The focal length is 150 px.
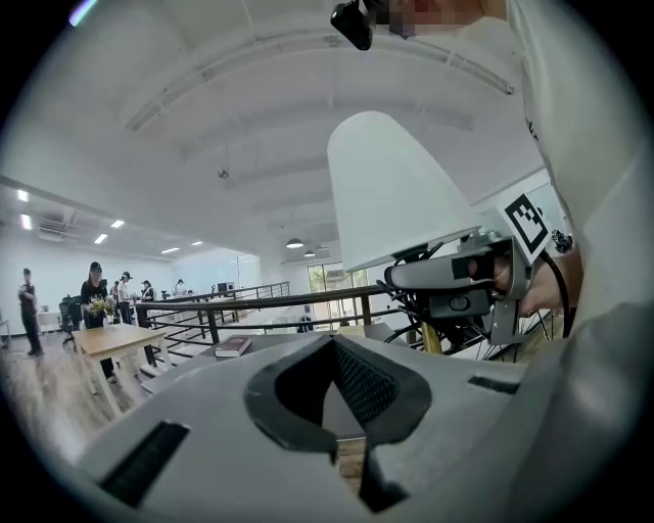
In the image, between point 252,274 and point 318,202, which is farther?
point 252,274

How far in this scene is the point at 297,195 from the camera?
176.45 inches

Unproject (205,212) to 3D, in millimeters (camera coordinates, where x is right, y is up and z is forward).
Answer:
(-2910, 1133, 3027)

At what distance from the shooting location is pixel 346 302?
9274 millimetres

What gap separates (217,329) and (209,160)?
10.388 feet

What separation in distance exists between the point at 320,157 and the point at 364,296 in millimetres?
3184

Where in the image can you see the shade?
[399, 194]

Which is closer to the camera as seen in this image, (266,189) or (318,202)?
(266,189)

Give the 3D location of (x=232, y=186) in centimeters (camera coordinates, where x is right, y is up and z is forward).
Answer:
(-245.5, 190.6, 337.0)

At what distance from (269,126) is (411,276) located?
10.260 feet

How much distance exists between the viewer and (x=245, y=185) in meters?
3.48

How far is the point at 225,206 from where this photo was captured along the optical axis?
3688 mm

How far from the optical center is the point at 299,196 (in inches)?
179.30

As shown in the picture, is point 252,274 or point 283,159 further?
point 252,274

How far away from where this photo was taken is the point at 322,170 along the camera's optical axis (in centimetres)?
348.2

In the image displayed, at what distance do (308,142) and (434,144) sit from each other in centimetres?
270.8

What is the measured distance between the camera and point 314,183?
3991mm

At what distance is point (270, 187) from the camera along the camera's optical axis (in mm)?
3824
